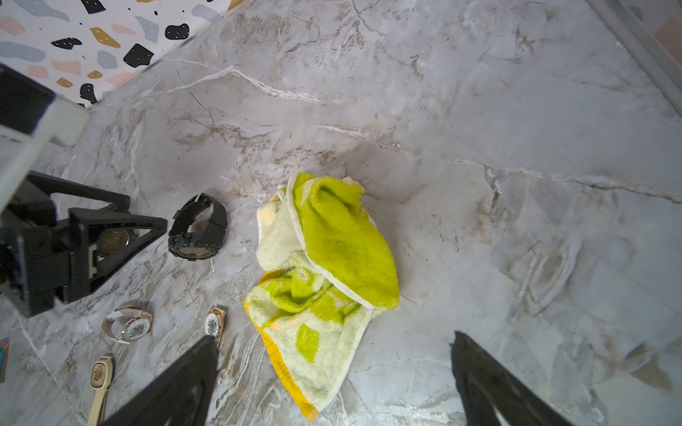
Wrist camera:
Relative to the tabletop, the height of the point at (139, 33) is 0.029 m.
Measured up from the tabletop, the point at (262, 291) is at 0.017 m.
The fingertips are 0.156 m off the tabletop.
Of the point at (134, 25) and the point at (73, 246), the point at (73, 246) is higher.
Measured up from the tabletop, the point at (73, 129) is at 0.172 m.
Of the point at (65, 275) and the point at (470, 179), the point at (65, 275) is higher.
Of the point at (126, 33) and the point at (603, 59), the point at (126, 33) is higher.
